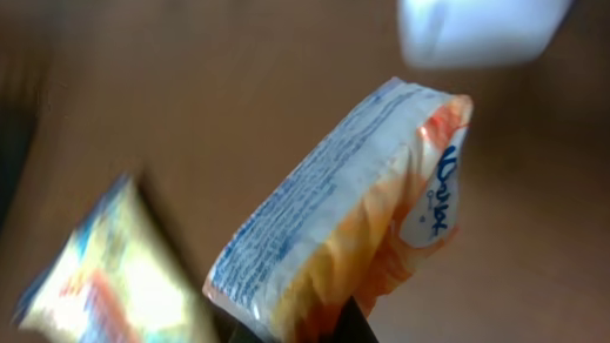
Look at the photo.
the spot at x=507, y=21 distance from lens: 0.227 m
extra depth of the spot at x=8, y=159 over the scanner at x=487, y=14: 0.178 m
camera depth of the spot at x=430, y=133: 0.086 m
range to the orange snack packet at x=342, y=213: 0.076 m
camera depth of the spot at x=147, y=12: 0.406 m
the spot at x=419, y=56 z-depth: 0.279 m
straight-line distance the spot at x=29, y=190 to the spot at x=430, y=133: 0.454 m
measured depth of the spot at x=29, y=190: 0.400 m
